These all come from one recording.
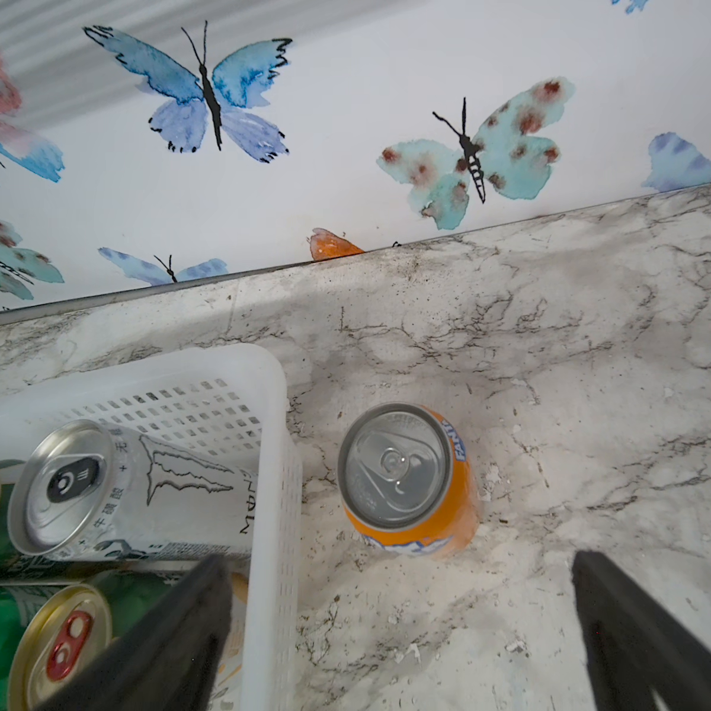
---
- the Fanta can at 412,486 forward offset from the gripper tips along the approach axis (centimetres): 6.8
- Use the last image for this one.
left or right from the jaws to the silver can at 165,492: left
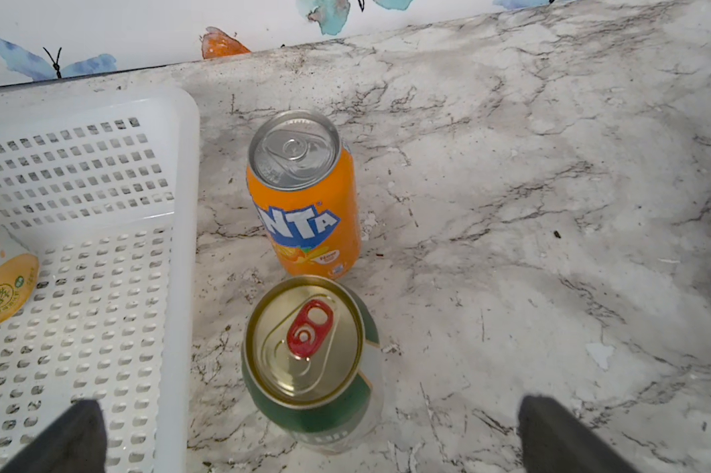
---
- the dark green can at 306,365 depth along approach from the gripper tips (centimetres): 7.5
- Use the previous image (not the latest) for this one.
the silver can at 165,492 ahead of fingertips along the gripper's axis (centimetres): 8.1
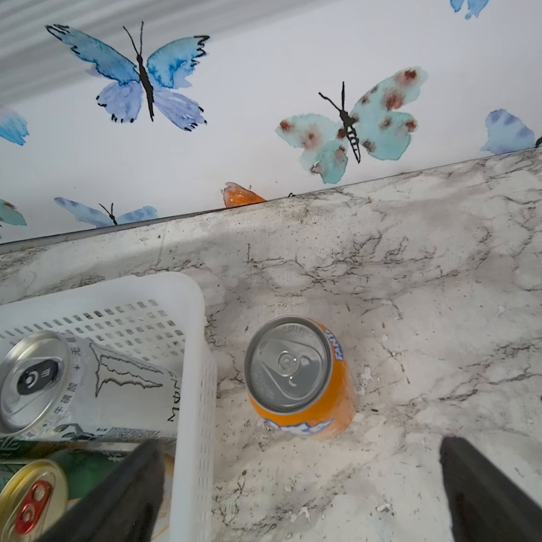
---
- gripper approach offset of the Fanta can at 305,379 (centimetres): 7.5
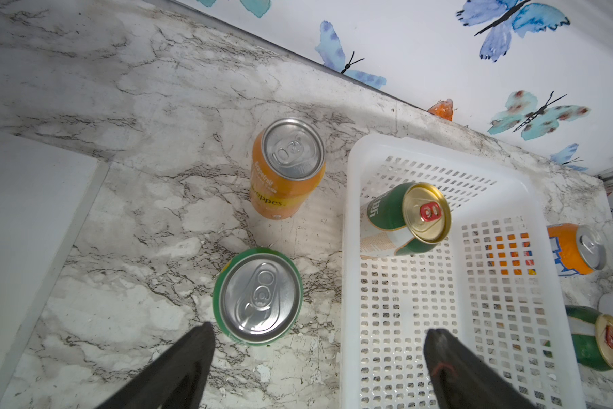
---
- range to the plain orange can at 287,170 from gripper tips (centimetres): 12.0
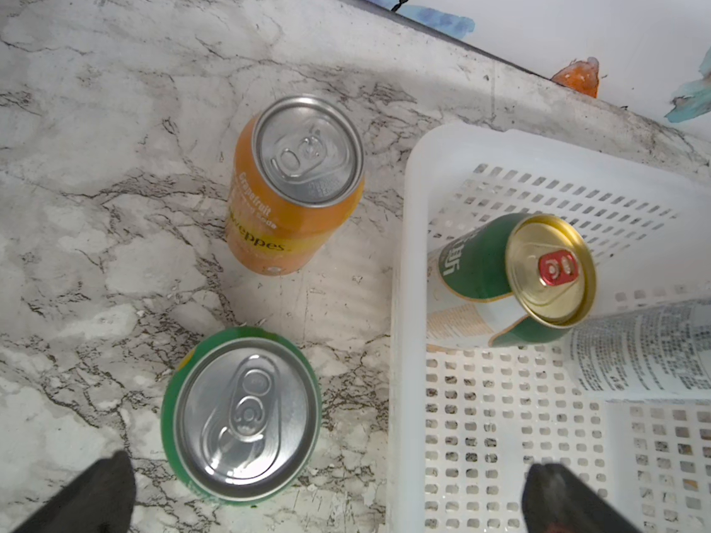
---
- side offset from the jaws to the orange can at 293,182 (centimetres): left 1.5
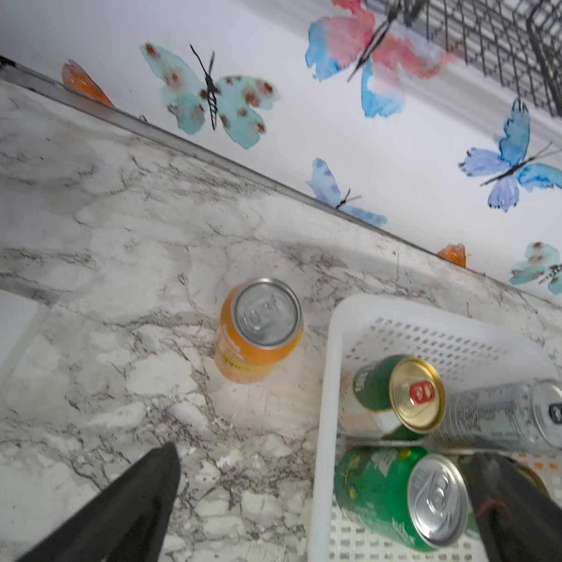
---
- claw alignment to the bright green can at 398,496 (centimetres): right 5.4; down 13.6
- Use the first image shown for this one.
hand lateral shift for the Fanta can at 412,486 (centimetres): right 0.8
